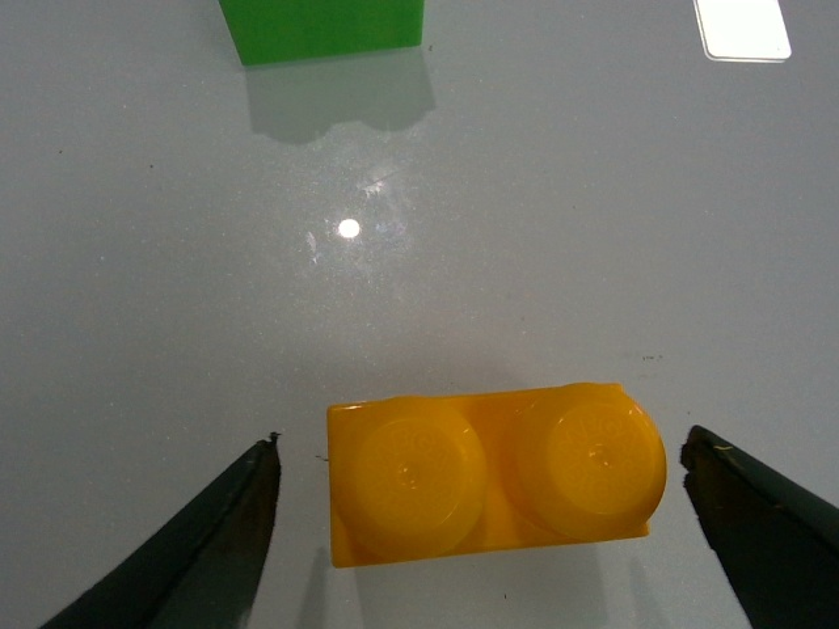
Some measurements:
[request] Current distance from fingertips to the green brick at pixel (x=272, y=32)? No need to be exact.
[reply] 14 centimeters
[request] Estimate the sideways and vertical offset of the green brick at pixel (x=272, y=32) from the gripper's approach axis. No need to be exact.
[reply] left: 6 centimeters, up: 7 centimeters
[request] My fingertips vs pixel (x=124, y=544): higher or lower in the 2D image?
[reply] higher
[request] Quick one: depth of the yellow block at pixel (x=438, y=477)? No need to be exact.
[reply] 9 centimeters
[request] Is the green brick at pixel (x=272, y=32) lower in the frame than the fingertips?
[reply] no
